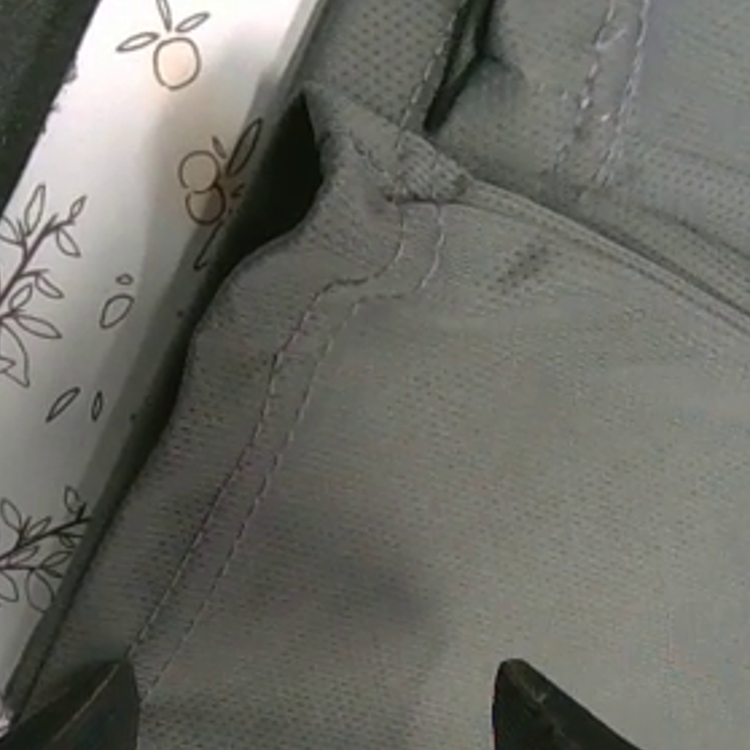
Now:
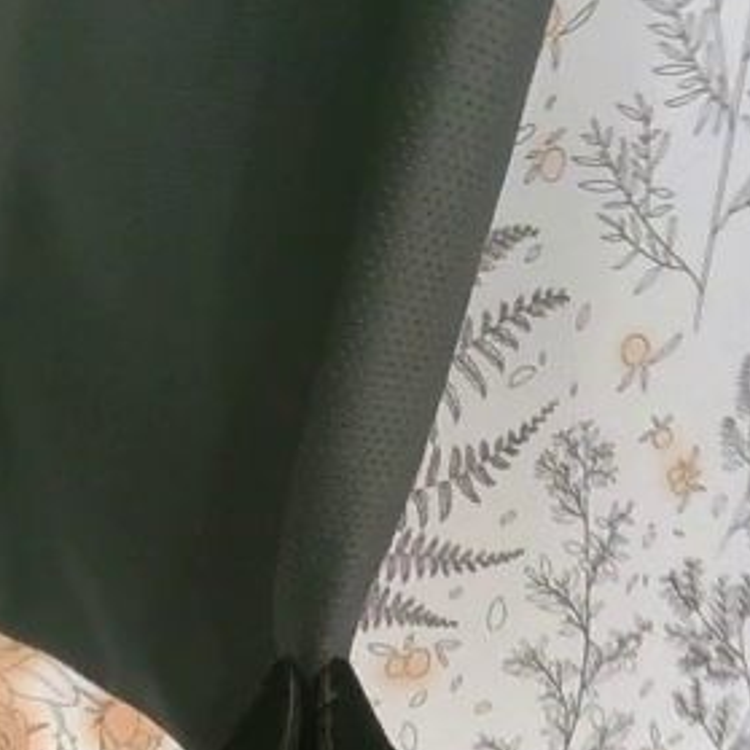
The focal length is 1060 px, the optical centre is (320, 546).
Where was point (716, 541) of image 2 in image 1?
out of view
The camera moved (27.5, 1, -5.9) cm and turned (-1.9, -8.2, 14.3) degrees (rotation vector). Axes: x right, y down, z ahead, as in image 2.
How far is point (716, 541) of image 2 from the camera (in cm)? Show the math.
In image 1: out of view, so can't triangulate
Depth: about 31.6 cm
